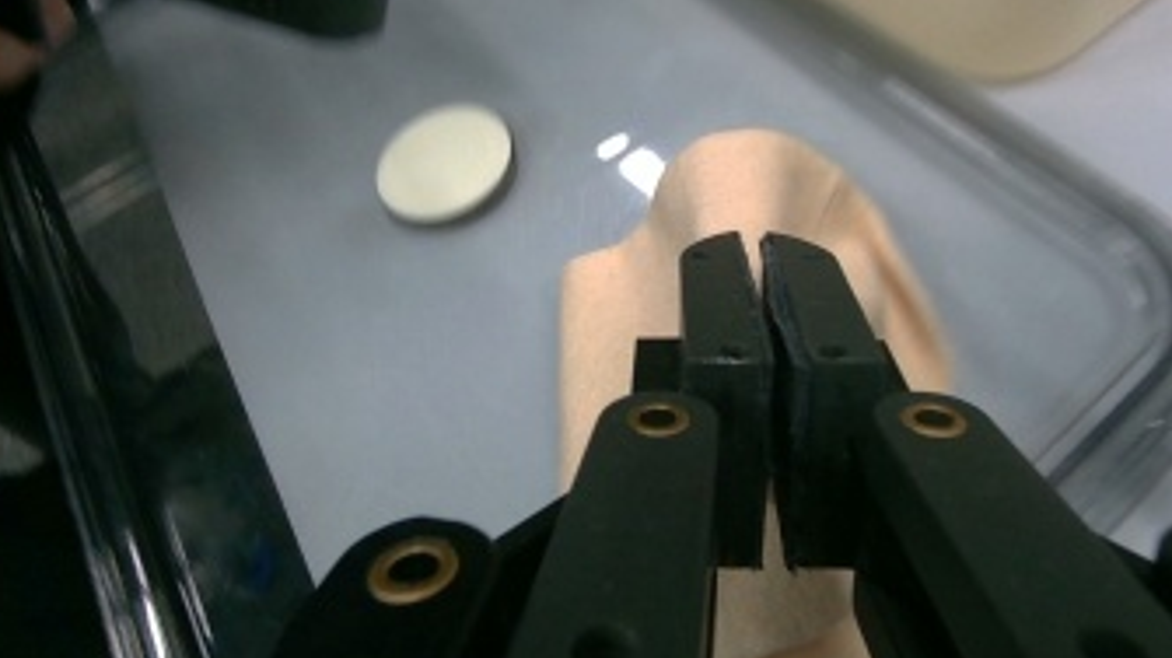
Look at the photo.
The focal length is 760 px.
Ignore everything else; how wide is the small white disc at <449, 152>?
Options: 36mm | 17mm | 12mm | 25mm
36mm
